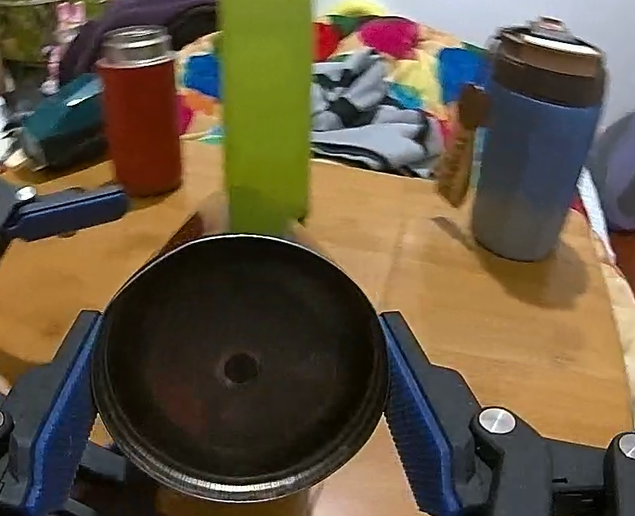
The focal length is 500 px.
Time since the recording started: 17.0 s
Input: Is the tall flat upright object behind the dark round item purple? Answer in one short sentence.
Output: No, the tall flat upright object is green.
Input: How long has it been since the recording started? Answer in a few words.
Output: 17.0 seconds
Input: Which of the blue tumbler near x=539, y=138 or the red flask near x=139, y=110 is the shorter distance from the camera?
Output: The blue tumbler is the nearer one.
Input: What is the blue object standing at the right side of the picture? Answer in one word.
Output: Tumbler
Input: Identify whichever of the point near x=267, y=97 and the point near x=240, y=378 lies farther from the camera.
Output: The point near x=267, y=97 is the farther one.
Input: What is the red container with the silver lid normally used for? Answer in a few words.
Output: Holding drinks
